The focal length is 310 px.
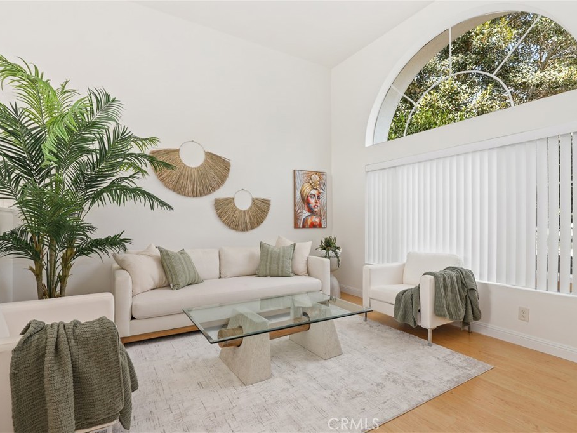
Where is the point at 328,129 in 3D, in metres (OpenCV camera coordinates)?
(0.65, -1.43, 5.04)

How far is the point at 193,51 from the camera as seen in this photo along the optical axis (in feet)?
12.7

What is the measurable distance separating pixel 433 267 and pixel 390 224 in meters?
0.94

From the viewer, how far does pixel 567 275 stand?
8.40ft

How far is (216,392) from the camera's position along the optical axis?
194 centimetres

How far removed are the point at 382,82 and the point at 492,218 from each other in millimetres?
2244

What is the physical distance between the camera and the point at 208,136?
13.0 feet

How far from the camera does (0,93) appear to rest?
9.30ft

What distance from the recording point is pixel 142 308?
2.64m

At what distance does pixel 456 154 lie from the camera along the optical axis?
3312 mm

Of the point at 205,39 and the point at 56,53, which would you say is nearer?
the point at 56,53

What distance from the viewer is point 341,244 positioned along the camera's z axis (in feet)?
15.9

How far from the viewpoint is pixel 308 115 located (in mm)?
4834

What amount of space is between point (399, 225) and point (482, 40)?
2.17 metres

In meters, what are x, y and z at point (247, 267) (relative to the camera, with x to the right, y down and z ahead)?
(-0.52, 0.64, 3.79)

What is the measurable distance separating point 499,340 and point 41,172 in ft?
13.5

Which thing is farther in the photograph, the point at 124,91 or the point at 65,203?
the point at 124,91

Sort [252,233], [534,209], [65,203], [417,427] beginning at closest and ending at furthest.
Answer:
[417,427] → [65,203] → [534,209] → [252,233]

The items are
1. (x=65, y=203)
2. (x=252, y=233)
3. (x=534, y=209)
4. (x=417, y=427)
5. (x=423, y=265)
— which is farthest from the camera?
(x=252, y=233)

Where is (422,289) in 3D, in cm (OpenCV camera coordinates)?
(119, 65, 277)

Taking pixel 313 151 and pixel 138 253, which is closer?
pixel 138 253

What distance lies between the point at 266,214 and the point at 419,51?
287 cm

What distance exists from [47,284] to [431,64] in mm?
4547
